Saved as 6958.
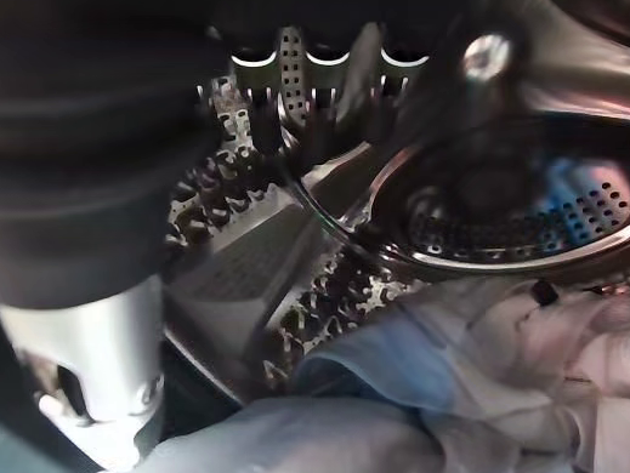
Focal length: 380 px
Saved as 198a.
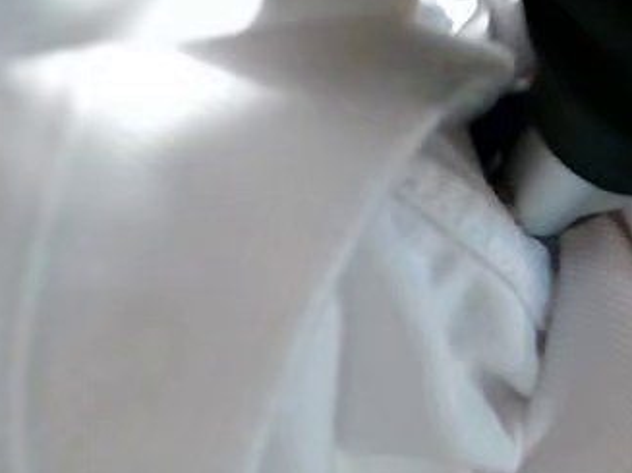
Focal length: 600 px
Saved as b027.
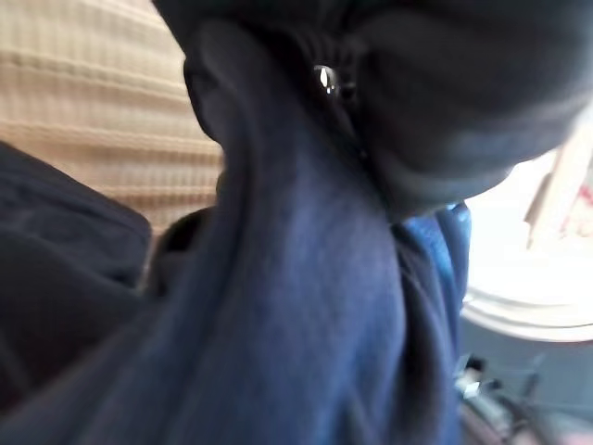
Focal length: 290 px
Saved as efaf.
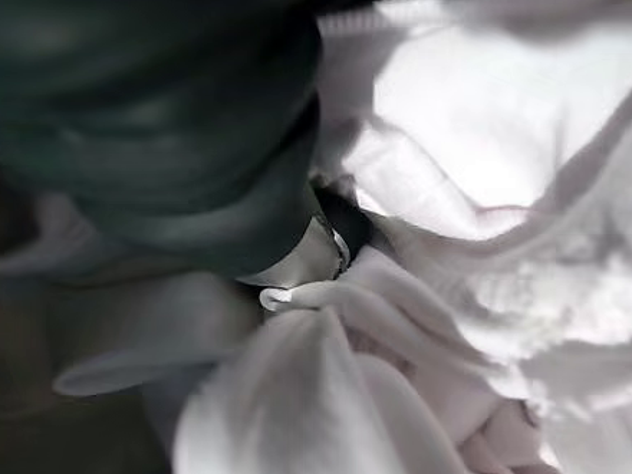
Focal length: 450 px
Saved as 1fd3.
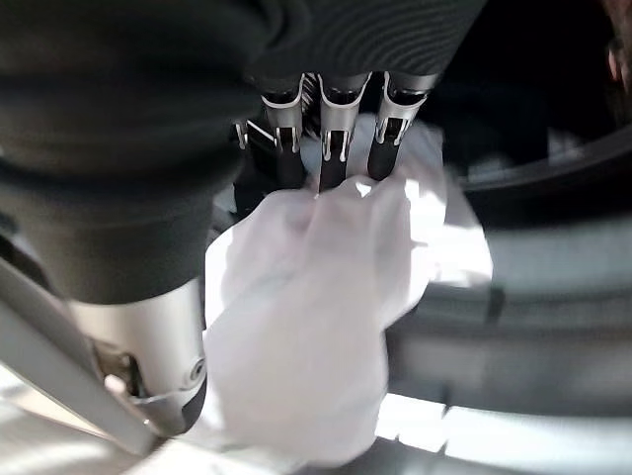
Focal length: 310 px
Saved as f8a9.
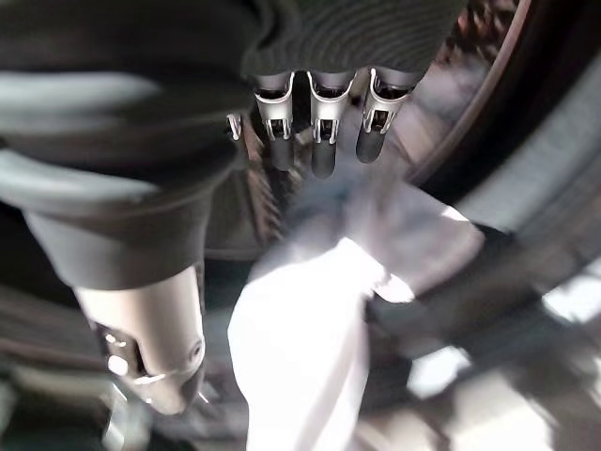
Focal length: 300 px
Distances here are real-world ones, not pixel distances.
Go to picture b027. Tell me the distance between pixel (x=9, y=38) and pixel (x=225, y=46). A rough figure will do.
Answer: 7 inches
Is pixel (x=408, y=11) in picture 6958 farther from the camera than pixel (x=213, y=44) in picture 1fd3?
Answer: yes
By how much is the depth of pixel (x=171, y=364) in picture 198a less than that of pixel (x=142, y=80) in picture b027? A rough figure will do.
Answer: 4 inches
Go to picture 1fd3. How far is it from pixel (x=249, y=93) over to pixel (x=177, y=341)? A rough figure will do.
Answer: 2 inches
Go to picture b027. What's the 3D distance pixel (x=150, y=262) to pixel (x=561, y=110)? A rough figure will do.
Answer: 4 inches
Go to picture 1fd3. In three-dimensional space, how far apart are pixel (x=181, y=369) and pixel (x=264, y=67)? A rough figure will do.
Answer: 3 inches
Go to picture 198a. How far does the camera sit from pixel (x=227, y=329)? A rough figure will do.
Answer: 3 inches
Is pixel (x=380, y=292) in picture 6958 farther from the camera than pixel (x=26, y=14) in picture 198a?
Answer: yes
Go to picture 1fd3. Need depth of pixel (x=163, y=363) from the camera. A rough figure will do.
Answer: 3 inches
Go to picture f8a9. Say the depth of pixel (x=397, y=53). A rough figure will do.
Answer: 3 inches
